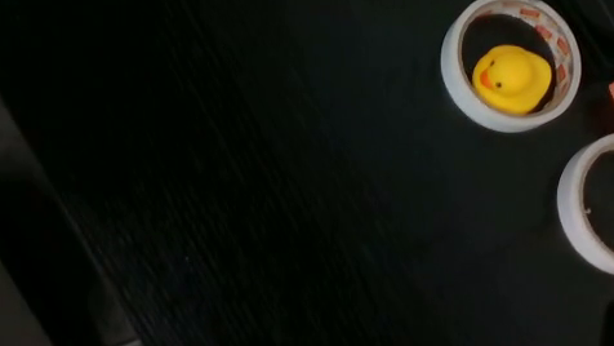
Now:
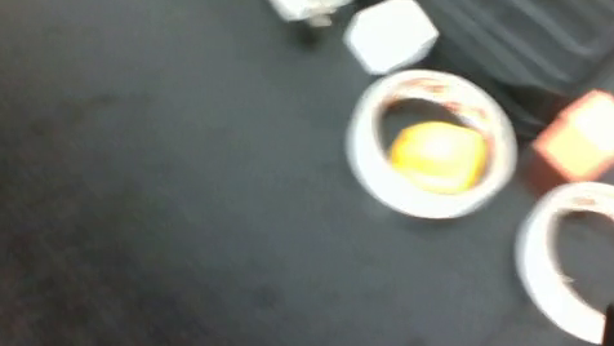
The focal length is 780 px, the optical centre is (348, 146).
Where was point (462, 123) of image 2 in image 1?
[542, 51]
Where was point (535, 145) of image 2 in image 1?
[603, 87]
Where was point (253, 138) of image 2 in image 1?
[358, 26]
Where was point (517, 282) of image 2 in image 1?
[551, 202]
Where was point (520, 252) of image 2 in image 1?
[560, 177]
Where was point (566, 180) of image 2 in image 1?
out of view
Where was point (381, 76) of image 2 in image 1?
out of view
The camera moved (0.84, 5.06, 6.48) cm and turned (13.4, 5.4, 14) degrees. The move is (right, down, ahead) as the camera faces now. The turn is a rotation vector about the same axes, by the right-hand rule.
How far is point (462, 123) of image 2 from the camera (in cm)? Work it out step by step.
Match in image 1: (542, 51)
Lens distortion: small
Without the rotation = (542, 51) rotated by (-13.4, -5.4, -14) degrees = (459, 198)
Shift in y = 198 − 123 = 75 px
Pixels from centre = 198 − 146 = 52 px
Depth = (focal length × move down − pixels from centre × move ahead) ÷ shift = (780 × 5.06 − 52 × 6.48) ÷ 75 = (3946.8 − 336.96) ÷ 75 = 3609.84 ÷ 75 = 48.1 cm
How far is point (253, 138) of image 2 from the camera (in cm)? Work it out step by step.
Match in image 1: (358, 26)
Lens distortion: small
Without the rotation = (358, 26) rotated by (-13.4, -5.4, -14) degrees = (278, 218)
Shift in y = 218 − 138 = 80 px
Pixels from centre = 218 − 146 = 72 px
Depth = (focal length × move down − pixels from centre × move ahead) ÷ shift = (780 × 5.06 − 72 × 6.48) ÷ 80 = (3946.8 − 466.56) ÷ 80 = 3480.24 ÷ 80 = 43.5 cm
